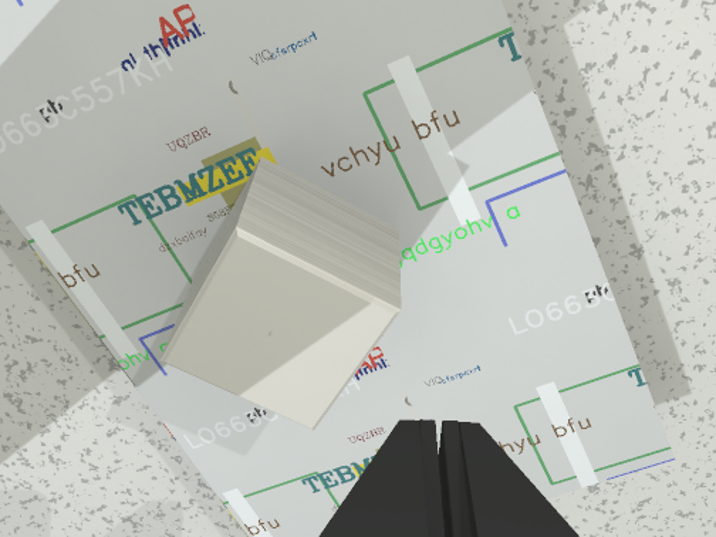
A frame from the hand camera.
camera to the book at (x=340, y=90) distance pls
A rough figure will do. Reply in plain English.
Answer:
18 cm.
i need the depth for the cube at (x=289, y=297)
A rough figure will do. Reply in plain English.
Answer:
16 cm, roughly.
What's the depth to the surface at (x=347, y=156)? A rough figure will do. Reply in plain English.
Answer:
19 cm.
Using depth, how far is the cube at (x=289, y=297) from the book at (x=340, y=90)? A rough figure will do. Reply in plain English.
Answer:
It comes to 5 cm.
